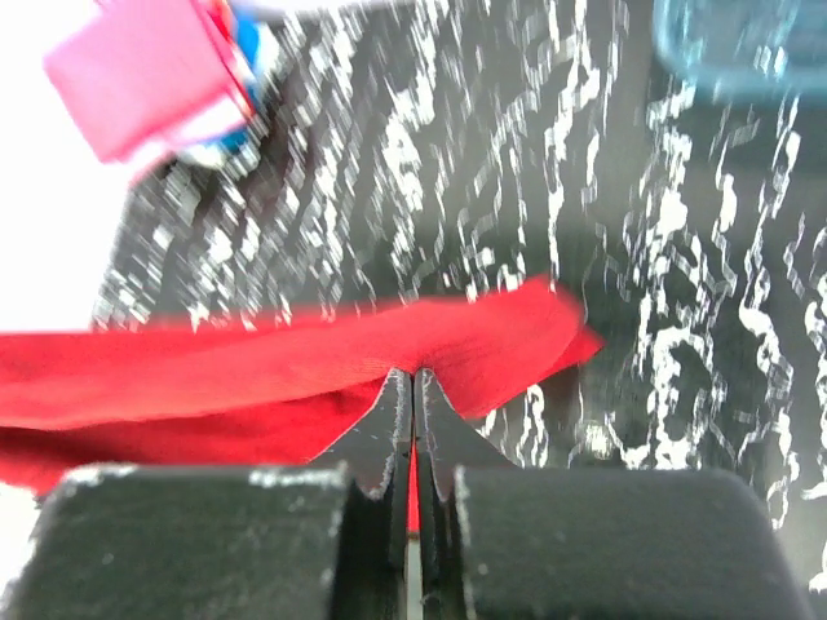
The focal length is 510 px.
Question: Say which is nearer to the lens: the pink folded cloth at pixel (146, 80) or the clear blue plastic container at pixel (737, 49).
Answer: the clear blue plastic container

